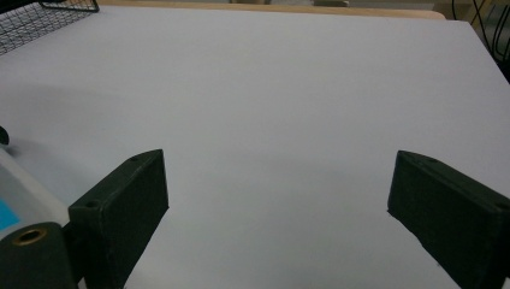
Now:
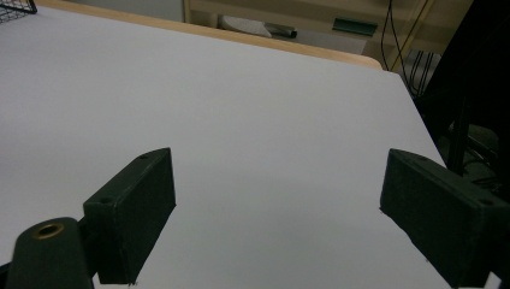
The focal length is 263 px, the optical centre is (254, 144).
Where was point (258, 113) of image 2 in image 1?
[296, 75]
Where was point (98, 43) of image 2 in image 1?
[146, 28]
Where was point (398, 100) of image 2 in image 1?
[466, 50]
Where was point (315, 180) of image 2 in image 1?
[358, 134]
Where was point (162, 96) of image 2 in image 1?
[202, 67]
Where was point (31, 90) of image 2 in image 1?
[92, 71]
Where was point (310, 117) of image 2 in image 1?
[355, 74]
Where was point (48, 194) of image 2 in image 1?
[102, 151]
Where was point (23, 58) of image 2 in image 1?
[87, 47]
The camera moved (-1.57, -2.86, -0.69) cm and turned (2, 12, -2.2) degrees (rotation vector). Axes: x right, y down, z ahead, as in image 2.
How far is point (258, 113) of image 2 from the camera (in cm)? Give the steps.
Same point in image 1: (296, 75)
Lens distortion: small
Corrected for the turn = (296, 75) rotated by (-2, -12, 2.2) degrees = (243, 86)
Shift in y = 86 − 113 = -27 px
Pixels from centre = 86 − 144 = -58 px
Depth = (focal length × move down − pixels from centre × move ahead) / shift = (263 × (-2.86) − (-58) × (-0.69)) / (-27) = (-752.18 − 40.02) / (-27) = -792.2 / (-27) = 29.3 cm
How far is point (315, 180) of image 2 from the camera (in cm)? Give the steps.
Same point in image 1: (358, 134)
Lens distortion: small
Corrected for the turn = (358, 134) rotated by (-2, -12, 2.2) degrees = (298, 146)
Shift in y = 146 − 180 = -34 px
Pixels from centre = 146 − 144 = 2 px
Depth = (focal length × move down − pixels from centre × move ahead) / shift = (263 × (-2.86) − 2 × (-0.69)) / (-34) = (-752.18 − (-1.38)) / (-34) = -750.8 / (-34) = 22.1 cm
